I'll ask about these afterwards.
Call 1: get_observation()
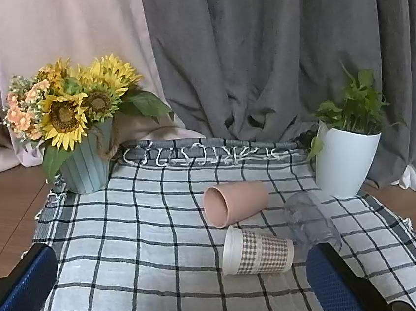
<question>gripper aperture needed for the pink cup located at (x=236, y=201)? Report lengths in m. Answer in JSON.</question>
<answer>{"value_m": 0.069}</answer>
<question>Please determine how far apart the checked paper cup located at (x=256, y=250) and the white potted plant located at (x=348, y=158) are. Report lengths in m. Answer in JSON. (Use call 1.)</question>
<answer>{"value_m": 0.305}</answer>
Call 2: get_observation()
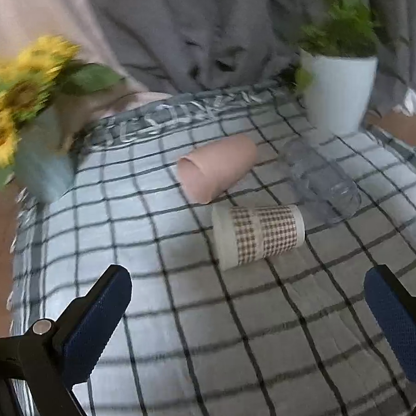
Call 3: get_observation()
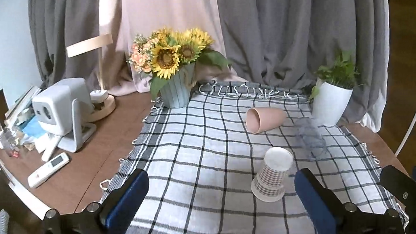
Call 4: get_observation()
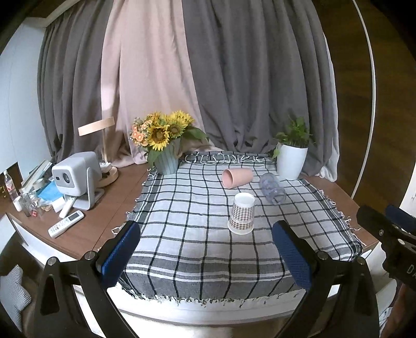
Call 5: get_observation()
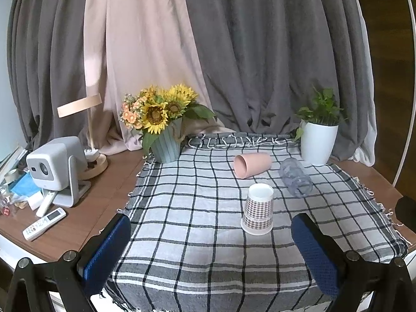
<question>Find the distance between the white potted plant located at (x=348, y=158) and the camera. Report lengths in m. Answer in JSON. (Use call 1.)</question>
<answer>{"value_m": 0.540}</answer>
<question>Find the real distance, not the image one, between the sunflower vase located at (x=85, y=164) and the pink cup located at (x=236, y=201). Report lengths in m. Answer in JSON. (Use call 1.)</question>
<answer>{"value_m": 0.299}</answer>
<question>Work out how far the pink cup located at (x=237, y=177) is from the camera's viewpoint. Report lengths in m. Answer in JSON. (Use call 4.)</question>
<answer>{"value_m": 0.565}</answer>
